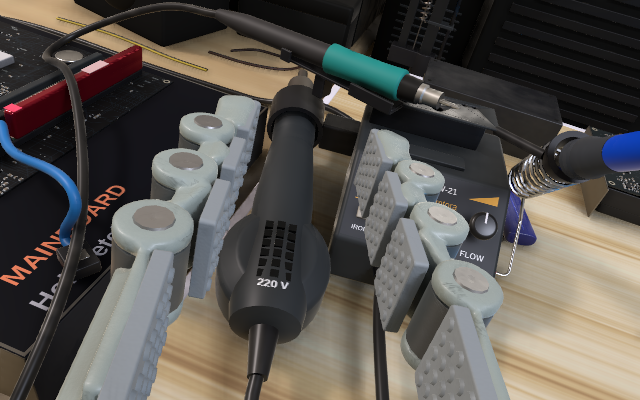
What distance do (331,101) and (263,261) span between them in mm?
275

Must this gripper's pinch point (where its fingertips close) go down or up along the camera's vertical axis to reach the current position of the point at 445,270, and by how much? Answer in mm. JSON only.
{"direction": "down", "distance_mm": 24}

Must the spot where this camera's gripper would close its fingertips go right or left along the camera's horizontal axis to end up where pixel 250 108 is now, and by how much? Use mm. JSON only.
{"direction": "left", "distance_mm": 18}

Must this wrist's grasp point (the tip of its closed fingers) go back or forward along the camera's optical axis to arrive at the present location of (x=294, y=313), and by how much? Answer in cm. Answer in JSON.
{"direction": "forward", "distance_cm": 6.7}

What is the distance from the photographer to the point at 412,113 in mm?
293

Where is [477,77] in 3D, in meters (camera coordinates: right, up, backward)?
(0.155, 0.121, -0.469)

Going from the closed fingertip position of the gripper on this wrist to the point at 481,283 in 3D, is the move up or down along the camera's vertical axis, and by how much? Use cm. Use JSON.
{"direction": "down", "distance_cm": 2.7}

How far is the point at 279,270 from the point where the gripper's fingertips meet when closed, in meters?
0.087

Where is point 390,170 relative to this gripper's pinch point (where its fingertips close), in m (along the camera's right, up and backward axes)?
(0.025, 0.000, 0.004)

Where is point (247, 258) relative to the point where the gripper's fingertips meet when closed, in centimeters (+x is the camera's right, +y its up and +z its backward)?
(-3.2, -3.8, -8.3)

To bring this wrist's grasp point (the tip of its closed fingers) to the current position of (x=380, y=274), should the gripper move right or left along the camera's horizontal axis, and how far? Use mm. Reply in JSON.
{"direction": "right", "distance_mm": 19}

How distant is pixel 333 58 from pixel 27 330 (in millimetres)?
212

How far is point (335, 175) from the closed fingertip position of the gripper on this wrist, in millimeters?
224

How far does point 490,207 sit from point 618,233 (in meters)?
0.187

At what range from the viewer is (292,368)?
0.781 ft

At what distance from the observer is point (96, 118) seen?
323 mm

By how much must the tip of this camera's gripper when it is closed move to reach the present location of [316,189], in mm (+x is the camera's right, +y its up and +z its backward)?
(1, -2, -205)

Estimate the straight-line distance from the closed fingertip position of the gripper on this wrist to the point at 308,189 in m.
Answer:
0.127

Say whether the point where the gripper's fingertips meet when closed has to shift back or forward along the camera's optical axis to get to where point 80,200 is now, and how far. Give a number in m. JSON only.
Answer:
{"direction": "forward", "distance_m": 0.069}

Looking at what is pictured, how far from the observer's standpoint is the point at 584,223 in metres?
0.389
